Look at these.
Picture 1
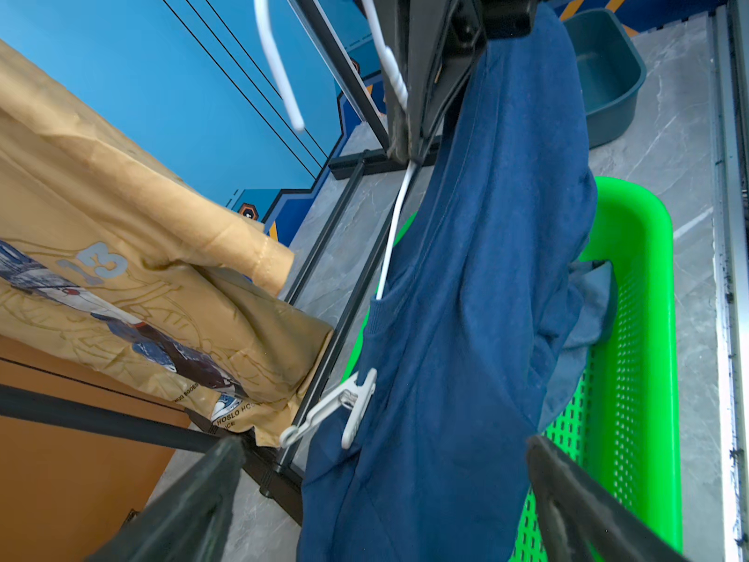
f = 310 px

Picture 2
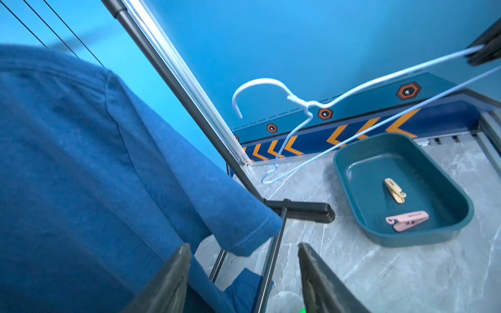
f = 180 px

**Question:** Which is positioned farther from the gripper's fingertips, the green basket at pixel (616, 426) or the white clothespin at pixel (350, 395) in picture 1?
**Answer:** The green basket

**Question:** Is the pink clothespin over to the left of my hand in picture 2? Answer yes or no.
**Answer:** No

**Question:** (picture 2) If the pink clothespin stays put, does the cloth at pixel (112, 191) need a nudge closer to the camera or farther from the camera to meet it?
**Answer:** Farther

